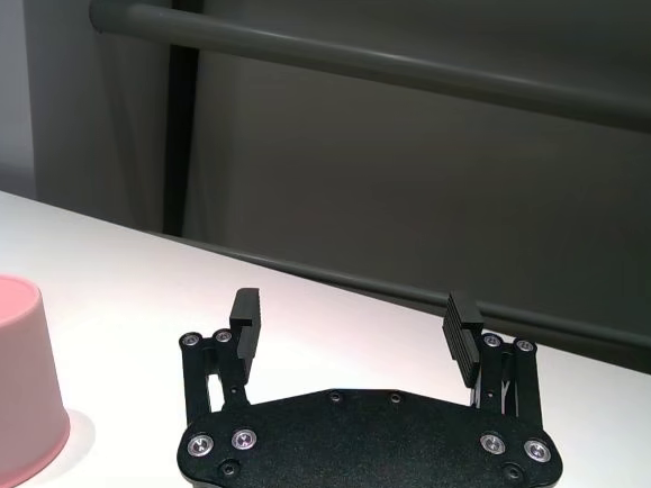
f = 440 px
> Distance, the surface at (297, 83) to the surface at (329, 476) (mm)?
829 millimetres
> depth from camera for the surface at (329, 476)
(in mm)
99 millimetres
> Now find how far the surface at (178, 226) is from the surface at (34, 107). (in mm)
491 millimetres
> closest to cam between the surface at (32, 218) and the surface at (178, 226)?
The surface at (32, 218)
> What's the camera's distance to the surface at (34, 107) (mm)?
560 millimetres
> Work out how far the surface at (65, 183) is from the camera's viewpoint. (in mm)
650 millimetres
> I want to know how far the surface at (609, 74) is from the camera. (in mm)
780 millimetres
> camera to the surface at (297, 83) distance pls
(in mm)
845 millimetres
